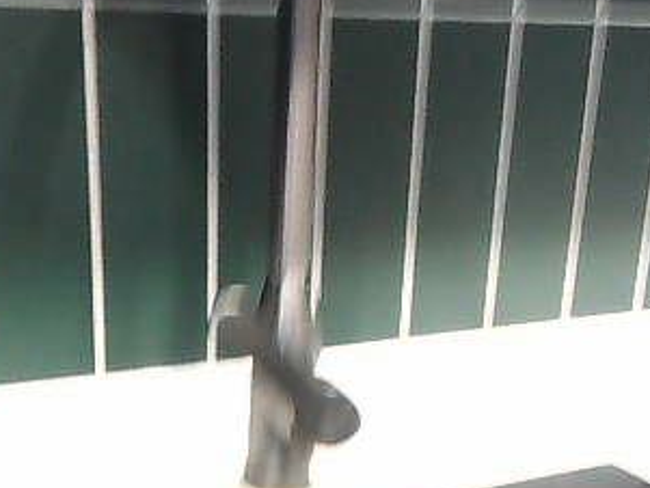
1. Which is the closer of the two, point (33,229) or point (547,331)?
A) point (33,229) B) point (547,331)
A)
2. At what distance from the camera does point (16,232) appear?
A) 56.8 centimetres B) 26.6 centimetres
A)
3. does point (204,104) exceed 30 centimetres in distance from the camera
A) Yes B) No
A)
